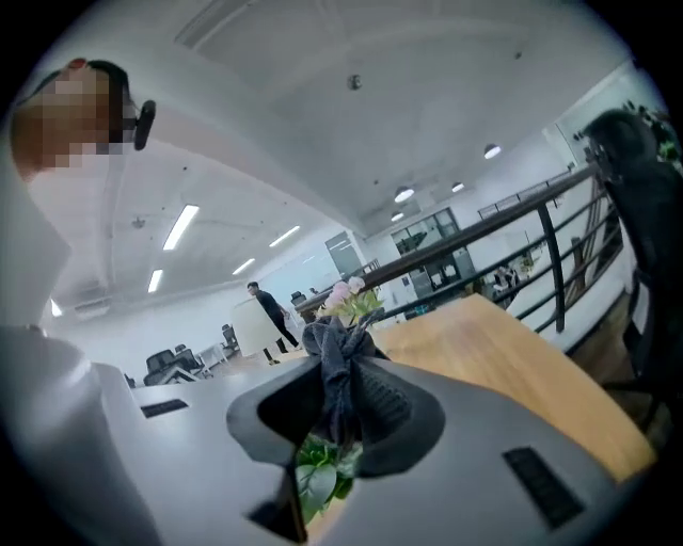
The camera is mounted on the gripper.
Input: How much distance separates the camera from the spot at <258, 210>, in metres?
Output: 3.89
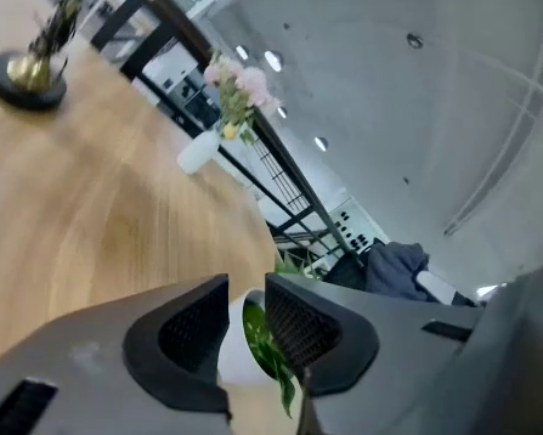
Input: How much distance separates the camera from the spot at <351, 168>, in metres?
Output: 5.51
